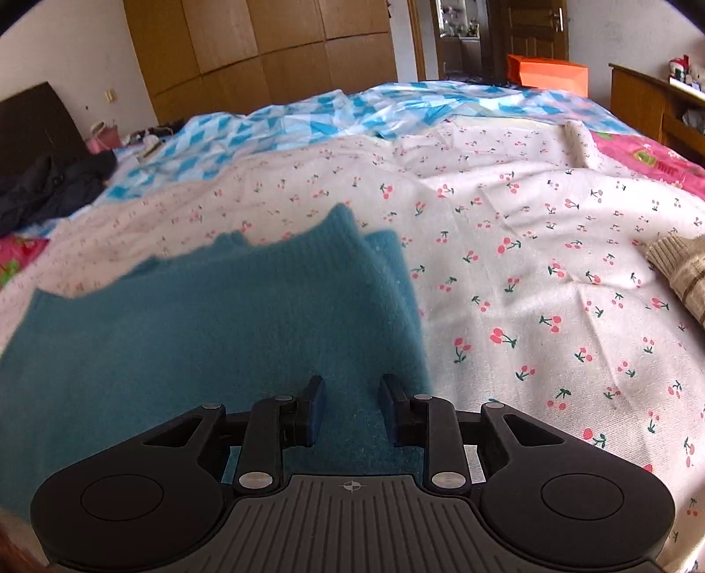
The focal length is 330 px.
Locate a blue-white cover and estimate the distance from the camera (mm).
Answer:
[335,119], 612 mm

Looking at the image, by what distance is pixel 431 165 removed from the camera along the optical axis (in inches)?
15.56

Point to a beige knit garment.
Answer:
[681,269]

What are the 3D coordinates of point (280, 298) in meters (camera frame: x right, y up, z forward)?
(-0.046, 0.005, 0.207)

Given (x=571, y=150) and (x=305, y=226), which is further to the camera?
(x=571, y=150)

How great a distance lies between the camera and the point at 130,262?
0.335m

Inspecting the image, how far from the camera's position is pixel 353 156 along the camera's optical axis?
13.86 inches

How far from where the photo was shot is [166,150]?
872 mm

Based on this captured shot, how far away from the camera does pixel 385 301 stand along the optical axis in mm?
184

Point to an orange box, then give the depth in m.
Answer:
[547, 73], 0.686 m

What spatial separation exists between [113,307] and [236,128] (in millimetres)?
720

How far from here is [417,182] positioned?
0.307 metres

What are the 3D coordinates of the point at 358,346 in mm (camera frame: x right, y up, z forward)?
(3, -21, 171)

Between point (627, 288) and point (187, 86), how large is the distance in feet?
7.905

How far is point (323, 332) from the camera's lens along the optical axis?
183 mm

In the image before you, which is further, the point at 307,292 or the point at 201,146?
the point at 201,146

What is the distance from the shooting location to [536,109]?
1.801 ft

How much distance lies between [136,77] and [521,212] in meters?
2.433

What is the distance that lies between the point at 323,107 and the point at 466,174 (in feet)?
2.181

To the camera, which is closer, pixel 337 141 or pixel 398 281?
pixel 398 281
